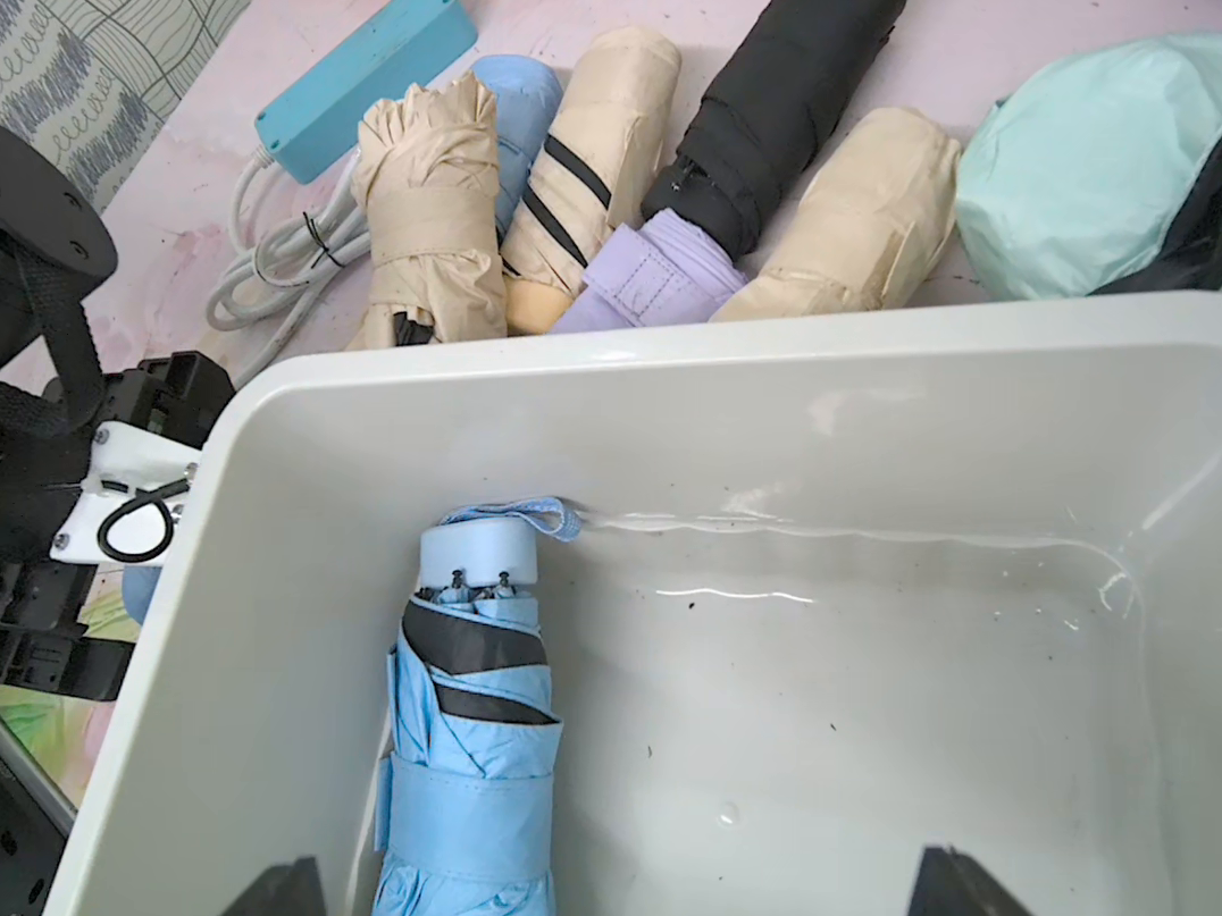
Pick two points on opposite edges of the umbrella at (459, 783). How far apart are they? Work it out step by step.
Real span ≈ 6.1 cm
Opposite edges: (386, 780), (552, 789)
Span in the image = √((552 - 386)² + (789 - 780)²) = 166 px
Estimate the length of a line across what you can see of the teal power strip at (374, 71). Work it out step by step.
Real span ≈ 15.6 cm
Opposite edges: (273, 158), (458, 0)
Span in the image = √((458 - 273)² + (158 - 0)²) = 243 px
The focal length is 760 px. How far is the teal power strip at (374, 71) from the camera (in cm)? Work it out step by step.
Distance from the camera = focal length × real span / span in the image = 760 × 15.6 / 243 = 48.8 cm
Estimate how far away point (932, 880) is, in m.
0.090
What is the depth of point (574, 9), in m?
0.500
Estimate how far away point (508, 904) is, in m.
0.250
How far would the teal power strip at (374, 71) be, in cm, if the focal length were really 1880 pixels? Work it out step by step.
Distance from the camera = focal length × real span / span in the image = 1880 × 15.6 / 243 = 120.7 cm
